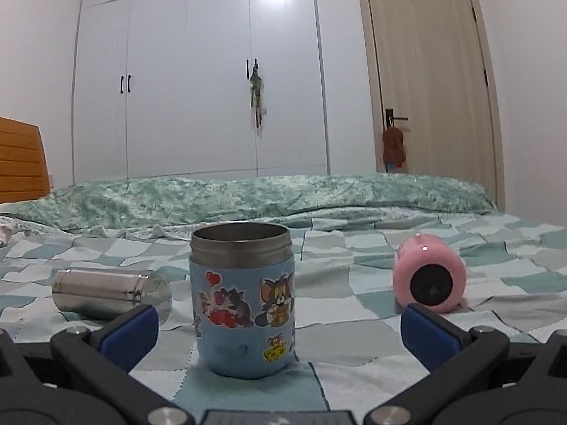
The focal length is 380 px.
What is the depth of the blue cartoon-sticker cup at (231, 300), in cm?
28.4
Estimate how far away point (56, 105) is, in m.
2.130
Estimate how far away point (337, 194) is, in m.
1.154
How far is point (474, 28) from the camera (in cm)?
225.1
